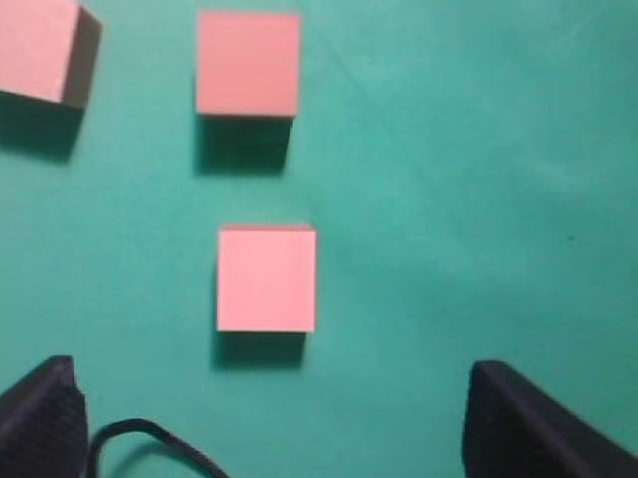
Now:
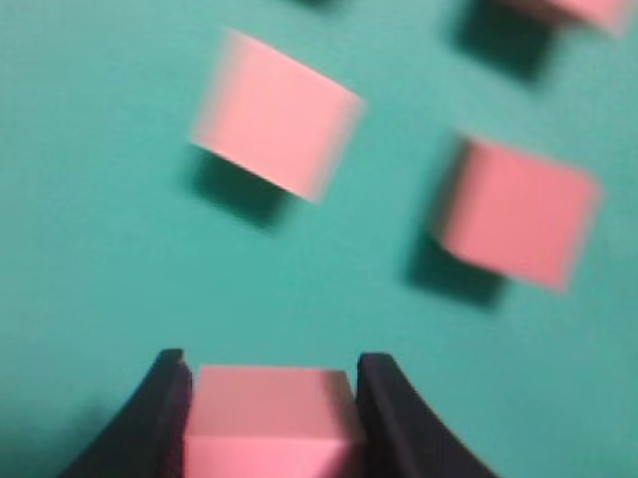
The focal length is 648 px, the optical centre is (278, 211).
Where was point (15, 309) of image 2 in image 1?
out of view
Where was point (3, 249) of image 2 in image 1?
out of view
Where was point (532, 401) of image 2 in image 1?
[350, 248]
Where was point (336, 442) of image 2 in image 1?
moved
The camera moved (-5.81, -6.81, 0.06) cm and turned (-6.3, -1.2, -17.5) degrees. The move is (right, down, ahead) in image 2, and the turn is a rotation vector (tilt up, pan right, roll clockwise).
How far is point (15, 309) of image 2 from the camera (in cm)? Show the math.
Match in image 1: out of view, so can't triangulate
Depth by eye ≈ 21.8 cm
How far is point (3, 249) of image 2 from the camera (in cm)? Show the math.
Match in image 1: out of view, so can't triangulate
Depth by eye ≈ 21.4 cm
